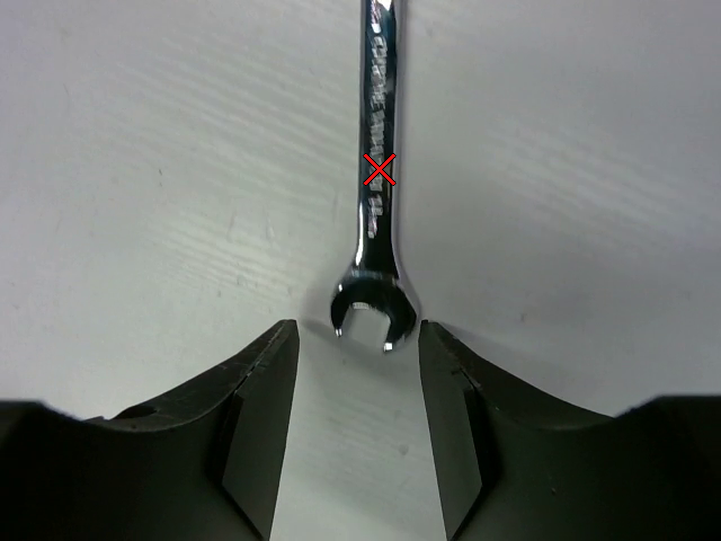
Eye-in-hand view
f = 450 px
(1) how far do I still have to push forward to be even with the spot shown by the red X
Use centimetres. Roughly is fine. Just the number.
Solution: 3
